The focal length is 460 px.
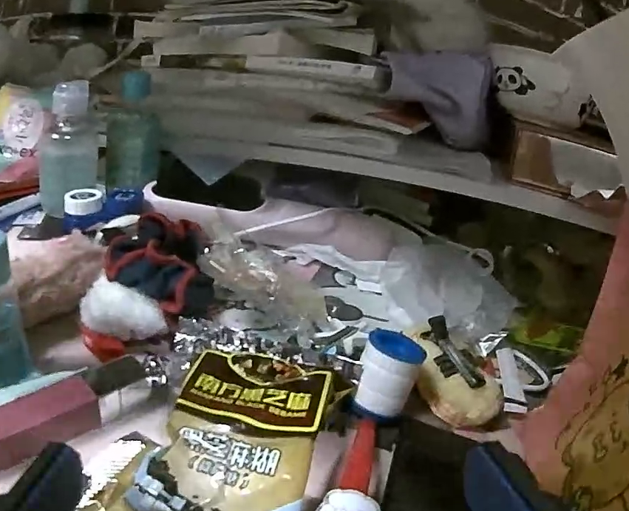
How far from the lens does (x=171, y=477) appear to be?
0.438ft

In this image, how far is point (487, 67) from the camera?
36.2cm

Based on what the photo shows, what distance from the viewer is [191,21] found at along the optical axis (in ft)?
1.255

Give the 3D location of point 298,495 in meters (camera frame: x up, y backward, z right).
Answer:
(-0.079, -0.135, -0.004)

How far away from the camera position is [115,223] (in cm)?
26.8

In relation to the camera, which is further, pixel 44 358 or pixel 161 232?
pixel 161 232

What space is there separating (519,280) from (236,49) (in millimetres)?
334

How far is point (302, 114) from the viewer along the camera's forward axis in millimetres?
366

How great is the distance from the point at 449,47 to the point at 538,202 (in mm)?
219

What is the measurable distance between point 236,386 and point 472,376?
121 mm

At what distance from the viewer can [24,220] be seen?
302 millimetres

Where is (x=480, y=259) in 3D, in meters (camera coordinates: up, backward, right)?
(0.000, -0.376, 0.144)

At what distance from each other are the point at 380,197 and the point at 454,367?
22.3cm

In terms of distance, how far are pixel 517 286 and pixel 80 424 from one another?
34.8 centimetres

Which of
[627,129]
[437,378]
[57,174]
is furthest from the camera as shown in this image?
[57,174]

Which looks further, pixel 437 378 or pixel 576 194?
pixel 576 194

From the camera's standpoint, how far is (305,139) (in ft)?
1.129

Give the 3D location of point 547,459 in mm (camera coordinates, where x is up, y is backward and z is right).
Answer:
(-91, -176, 112)

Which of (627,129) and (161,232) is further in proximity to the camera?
(161,232)

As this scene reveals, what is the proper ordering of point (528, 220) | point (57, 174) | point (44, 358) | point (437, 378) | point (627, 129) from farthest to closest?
1. point (528, 220)
2. point (57, 174)
3. point (437, 378)
4. point (44, 358)
5. point (627, 129)

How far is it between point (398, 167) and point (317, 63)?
12.5 centimetres

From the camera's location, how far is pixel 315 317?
26.2cm

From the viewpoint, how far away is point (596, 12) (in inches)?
20.16
